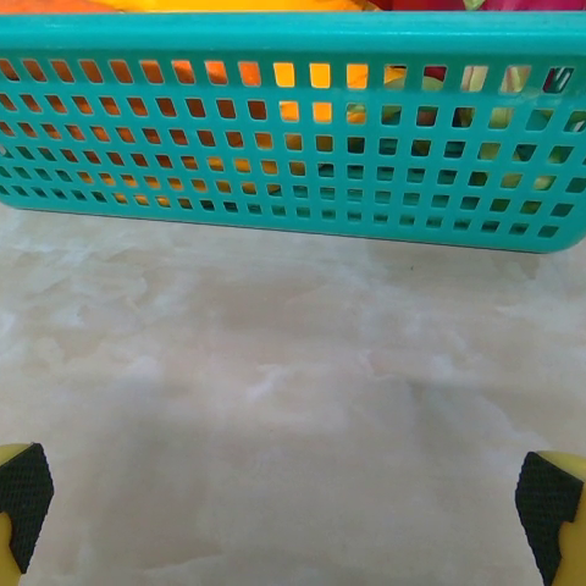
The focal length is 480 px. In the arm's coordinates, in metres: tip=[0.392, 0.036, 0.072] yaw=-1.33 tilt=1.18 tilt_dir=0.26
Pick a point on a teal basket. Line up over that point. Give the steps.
Teal basket: at (79, 115)
Going straight down, the gripper lands at: (292, 551)
Offset right in the picture ~ -0.072 m
Offset up in the picture ~ 0.124 m
Picture right, in the arm's axes = (cos(yaw), sin(yaw)) = (cos(-1.33), sin(-1.33)) = (0.238, -0.971)
Picture up, in the arm's axes = (-sin(yaw), cos(yaw)) = (0.971, 0.238)
Move = offset right * picture right + offset up * picture up = -0.072 * (0.238, -0.971) + 0.124 * (0.971, 0.238) = (0.103, 0.099) m
New position = tip + move = (0.392, 0.036) + (0.103, 0.099) = (0.495, 0.135) m
Length of the move = sqrt(0.103**2 + 0.099**2) = 0.143 m
Lined up to begin with (within 0.02 m)? 0.143 >= 0.02, so no
